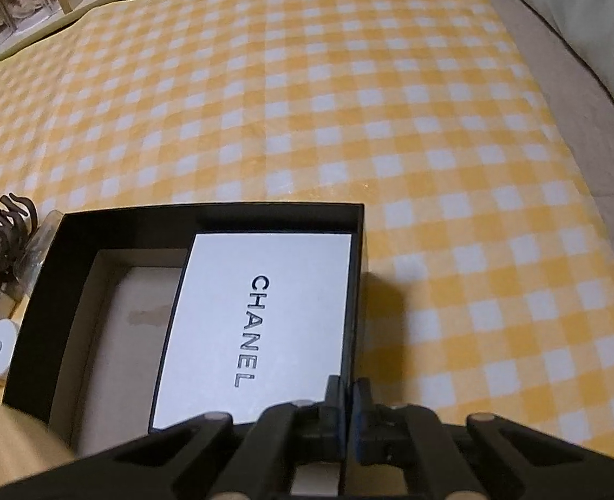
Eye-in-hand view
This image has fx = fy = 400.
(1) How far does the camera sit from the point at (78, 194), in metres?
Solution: 0.324
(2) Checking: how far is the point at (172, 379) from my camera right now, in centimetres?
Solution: 17.7
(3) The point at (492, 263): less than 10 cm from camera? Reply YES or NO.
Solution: NO
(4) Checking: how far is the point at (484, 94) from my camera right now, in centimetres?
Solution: 30.2
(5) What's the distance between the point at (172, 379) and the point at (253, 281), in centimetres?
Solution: 6.3
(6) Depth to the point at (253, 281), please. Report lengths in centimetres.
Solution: 19.7
